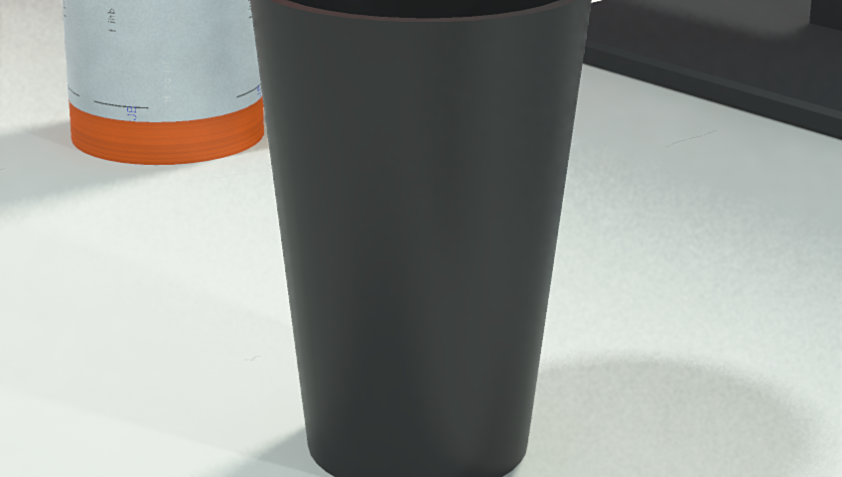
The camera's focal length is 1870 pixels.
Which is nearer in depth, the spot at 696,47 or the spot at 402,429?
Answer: spot at 402,429
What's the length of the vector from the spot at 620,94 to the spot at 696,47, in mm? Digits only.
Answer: 46
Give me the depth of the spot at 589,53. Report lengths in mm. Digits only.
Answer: 732
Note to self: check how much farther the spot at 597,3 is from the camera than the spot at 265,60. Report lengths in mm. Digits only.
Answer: 399
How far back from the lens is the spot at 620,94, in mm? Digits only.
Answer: 700
